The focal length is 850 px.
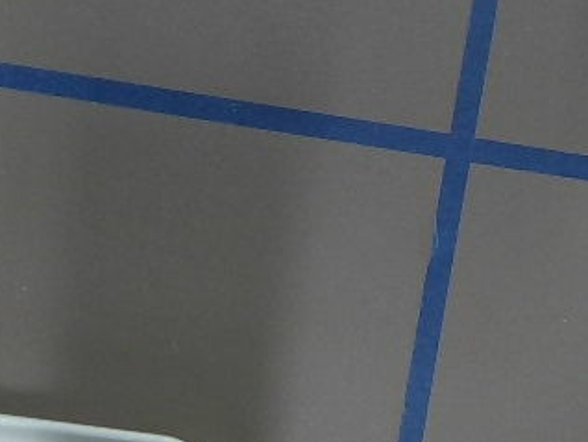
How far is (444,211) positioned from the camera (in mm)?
345

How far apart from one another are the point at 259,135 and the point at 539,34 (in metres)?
0.120

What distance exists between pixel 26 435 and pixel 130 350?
55mm

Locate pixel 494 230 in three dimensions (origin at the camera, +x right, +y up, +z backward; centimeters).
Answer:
(8.2, -0.4, -34.4)

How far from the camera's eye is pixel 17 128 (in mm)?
359

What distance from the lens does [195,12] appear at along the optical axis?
35.2 cm

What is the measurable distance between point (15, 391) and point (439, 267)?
18.3cm

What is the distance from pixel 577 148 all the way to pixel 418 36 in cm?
7.9

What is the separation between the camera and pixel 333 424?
0.351 m

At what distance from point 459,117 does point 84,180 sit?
155 mm

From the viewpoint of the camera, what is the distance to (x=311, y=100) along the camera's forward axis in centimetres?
34.9

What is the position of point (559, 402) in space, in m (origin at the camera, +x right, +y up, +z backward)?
(0.109, -0.075, -0.343)

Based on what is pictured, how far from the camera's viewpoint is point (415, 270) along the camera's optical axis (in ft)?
1.137

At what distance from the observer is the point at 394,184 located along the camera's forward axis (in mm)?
347

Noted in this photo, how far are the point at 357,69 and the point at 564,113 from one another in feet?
0.282

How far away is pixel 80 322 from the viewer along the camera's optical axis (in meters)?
0.359

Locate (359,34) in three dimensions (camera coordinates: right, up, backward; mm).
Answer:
(27, 76, -347)

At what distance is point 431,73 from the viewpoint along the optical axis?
344 mm
